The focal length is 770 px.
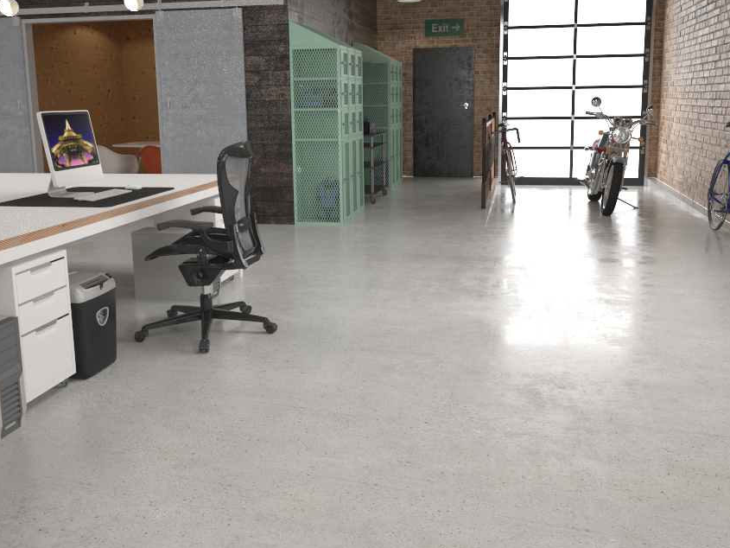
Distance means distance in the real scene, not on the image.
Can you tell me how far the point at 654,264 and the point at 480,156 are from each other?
22.2ft

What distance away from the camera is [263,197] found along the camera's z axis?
8077 mm

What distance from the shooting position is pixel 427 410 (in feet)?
10.8

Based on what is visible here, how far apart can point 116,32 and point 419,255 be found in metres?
9.13

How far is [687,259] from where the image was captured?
241 inches

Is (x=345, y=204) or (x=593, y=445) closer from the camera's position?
(x=593, y=445)

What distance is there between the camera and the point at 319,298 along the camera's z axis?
16.7 ft

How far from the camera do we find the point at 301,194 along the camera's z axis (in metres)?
8.26

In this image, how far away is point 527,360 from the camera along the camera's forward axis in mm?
3874

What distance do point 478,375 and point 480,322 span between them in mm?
873

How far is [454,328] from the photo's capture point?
4.40m

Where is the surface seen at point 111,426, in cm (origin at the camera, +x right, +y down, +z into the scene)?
(-103, 62, 316)

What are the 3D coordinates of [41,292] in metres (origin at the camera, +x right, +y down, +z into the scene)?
(-1.40, 0.08, 3.31)

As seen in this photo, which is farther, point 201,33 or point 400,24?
point 400,24

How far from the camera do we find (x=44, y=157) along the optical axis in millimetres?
11259

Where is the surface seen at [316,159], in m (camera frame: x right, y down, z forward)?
(-0.53, -1.24, 8.25)

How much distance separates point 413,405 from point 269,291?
2.19m

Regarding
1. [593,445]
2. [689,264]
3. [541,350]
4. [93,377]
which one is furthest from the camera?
[689,264]

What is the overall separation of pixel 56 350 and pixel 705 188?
25.1 ft

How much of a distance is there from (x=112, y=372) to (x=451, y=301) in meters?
2.19

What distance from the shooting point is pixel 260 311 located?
4809 mm

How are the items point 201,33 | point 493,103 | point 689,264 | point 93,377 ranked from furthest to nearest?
point 493,103
point 201,33
point 689,264
point 93,377

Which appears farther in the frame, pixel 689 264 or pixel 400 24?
pixel 400 24
